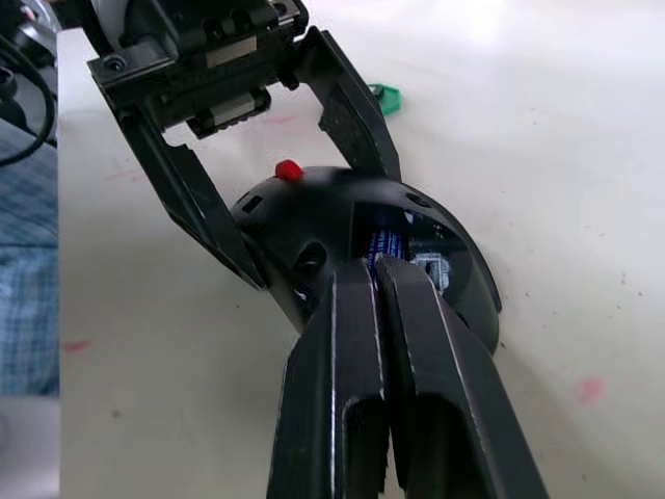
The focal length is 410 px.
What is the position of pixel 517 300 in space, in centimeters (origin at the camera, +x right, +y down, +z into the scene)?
(5.7, 1.7, 12.3)

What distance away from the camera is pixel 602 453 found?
8.8 centimetres

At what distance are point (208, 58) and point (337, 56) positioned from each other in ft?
0.16

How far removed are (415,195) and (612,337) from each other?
69 mm

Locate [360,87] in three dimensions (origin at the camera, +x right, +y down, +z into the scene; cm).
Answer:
(1.1, -6.0, 15.5)

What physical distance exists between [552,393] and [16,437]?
0.32 meters

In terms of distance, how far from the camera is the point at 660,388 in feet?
0.32

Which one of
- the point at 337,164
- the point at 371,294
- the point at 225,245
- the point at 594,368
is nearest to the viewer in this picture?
the point at 371,294

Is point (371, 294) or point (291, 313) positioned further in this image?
point (291, 313)

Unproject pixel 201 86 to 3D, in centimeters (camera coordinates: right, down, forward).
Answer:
(-4.6, -5.7, 14.4)

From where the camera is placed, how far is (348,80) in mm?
153

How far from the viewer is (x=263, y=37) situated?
0.14m

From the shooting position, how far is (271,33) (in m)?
0.14

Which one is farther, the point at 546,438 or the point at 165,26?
the point at 165,26

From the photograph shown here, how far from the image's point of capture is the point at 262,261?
0.13 meters

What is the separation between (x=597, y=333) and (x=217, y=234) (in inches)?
4.48

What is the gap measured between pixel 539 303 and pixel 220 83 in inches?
5.18

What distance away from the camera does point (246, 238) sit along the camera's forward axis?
132mm

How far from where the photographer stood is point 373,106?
154mm

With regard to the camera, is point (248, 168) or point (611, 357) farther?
point (248, 168)

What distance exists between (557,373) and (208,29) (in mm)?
143

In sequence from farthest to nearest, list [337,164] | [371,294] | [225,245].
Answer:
[337,164] > [225,245] > [371,294]

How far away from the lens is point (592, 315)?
115 millimetres
